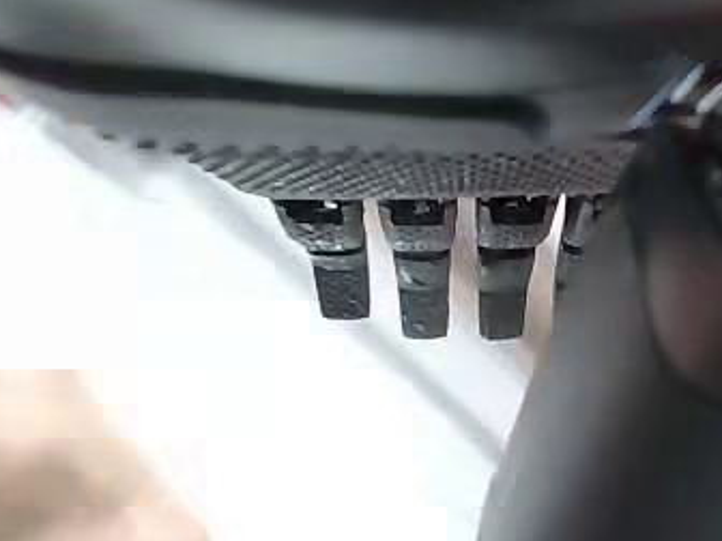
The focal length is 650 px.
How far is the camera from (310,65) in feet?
0.20

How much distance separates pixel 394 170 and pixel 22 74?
0.123 ft

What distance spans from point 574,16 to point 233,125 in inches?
1.33

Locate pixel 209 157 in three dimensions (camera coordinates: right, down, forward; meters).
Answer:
(-0.016, -0.012, 0.078)

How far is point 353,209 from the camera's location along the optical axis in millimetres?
133

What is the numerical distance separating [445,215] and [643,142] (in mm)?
71

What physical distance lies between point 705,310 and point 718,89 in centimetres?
2.0

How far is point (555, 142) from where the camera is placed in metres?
0.07

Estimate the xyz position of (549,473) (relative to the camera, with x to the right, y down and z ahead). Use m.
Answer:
(0.022, 0.024, 0.071)

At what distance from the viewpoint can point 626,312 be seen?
0.201ft

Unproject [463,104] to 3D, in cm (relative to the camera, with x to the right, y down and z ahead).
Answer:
(1.0, -1.5, 6.3)

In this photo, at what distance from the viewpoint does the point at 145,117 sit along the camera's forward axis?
0.07 meters

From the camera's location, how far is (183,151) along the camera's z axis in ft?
0.25

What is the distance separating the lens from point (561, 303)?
0.238 ft

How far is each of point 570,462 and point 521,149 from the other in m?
0.04

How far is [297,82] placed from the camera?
0.208ft

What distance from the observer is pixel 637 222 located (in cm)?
6.1

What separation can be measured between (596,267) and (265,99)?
0.04 metres
